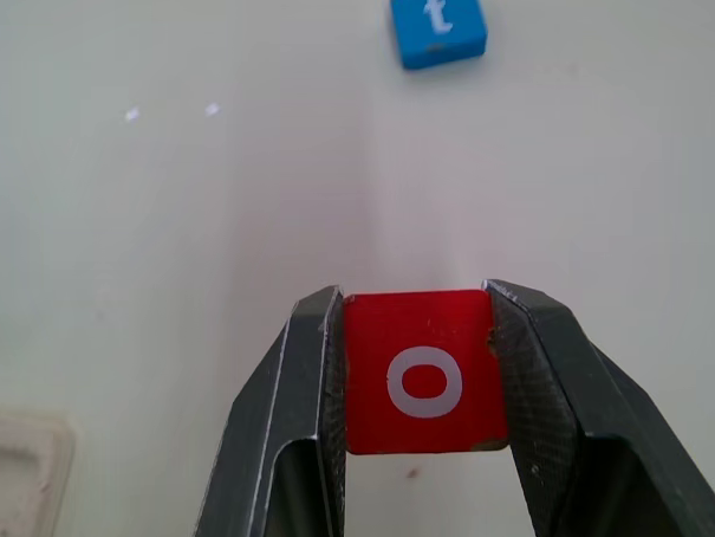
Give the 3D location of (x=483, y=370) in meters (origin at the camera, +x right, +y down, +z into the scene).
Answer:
(0.024, 0.020, 0.090)

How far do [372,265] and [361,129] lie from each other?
2.02 inches

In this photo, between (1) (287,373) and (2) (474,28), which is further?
(2) (474,28)

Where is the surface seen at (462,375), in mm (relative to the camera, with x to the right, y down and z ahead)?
(20, 21, 91)

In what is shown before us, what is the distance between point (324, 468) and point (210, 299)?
4.12 inches

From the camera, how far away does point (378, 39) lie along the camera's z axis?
178 mm

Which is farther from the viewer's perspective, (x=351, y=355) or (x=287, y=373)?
(x=351, y=355)

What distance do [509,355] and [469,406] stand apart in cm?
1.4

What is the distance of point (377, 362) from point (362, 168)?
0.089 meters

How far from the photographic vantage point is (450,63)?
17.0cm

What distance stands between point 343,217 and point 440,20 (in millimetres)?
79

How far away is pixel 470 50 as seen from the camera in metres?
0.167

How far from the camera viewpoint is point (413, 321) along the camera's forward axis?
0.308 feet

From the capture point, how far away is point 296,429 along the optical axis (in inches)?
2.36

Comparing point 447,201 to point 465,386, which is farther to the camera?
point 447,201

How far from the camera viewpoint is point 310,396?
0.210ft

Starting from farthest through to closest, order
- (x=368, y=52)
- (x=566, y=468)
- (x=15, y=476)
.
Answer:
(x=368, y=52) > (x=15, y=476) > (x=566, y=468)

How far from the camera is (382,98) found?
170mm

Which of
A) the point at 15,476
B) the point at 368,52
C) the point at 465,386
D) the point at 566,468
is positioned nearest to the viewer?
the point at 566,468

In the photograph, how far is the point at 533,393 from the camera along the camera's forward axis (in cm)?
7.0

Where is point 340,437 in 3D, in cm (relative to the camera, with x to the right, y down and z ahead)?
(-0.3, 2.8, 7.7)

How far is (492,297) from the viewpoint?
93 millimetres

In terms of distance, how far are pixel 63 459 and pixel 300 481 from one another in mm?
122
